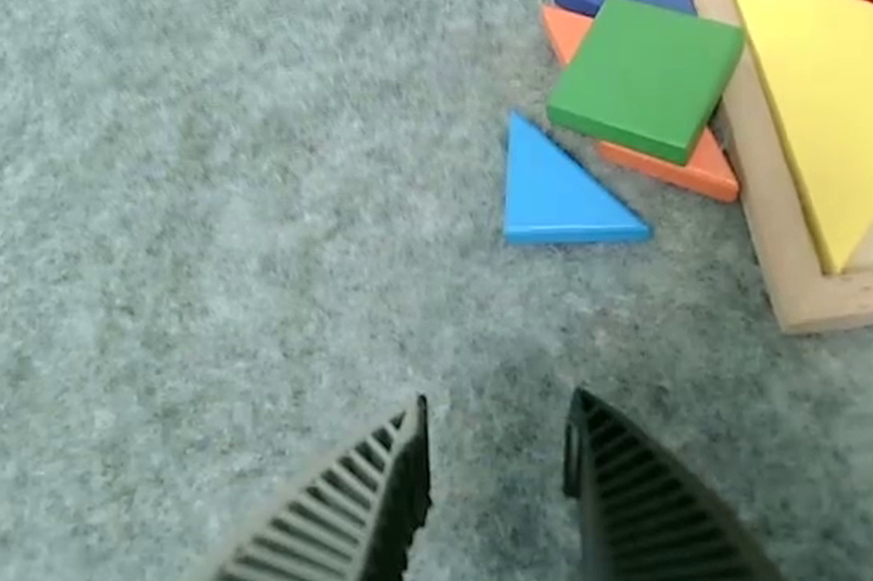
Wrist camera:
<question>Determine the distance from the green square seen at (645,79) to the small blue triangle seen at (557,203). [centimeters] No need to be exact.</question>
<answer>About 3 cm.</answer>
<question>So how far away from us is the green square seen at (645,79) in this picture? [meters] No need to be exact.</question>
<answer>About 0.16 m.</answer>
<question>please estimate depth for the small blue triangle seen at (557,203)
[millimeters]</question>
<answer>About 161 mm.</answer>
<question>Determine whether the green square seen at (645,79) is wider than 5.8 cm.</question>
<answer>Nope.</answer>
